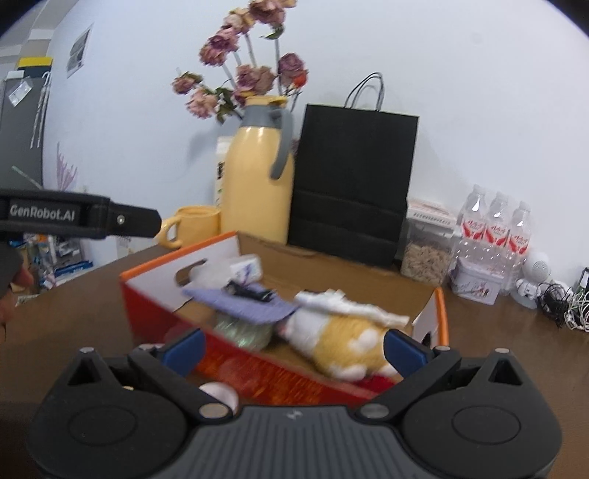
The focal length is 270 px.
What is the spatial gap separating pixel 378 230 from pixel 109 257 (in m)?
1.382

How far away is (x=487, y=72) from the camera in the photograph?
40.0 centimetres

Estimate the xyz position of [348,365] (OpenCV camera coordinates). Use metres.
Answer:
(0.043, 0.083, 0.214)

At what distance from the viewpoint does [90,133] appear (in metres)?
1.062

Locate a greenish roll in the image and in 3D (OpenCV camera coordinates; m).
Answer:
(239, 327), at (-0.056, 0.062, 0.268)

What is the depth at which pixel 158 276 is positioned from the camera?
12.06 inches

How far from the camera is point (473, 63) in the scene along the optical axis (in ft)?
1.335

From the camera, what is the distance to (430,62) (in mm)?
457

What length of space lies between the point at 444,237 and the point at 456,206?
15.2cm

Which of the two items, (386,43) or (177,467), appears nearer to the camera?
(177,467)

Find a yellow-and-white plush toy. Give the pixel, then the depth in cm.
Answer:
[346,338], 22.0 cm

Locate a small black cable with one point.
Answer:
(250, 290)

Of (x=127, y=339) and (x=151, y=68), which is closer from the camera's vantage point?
(x=127, y=339)

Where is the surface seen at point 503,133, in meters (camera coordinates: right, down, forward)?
(0.482, -0.308, 0.442)

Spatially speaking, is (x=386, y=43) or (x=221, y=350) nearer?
(x=221, y=350)

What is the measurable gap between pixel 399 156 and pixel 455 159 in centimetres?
17.8

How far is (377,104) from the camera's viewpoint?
1.760 ft

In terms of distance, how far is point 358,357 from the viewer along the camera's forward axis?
0.215m

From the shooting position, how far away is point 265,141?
0.450m

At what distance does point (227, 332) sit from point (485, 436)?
256 millimetres
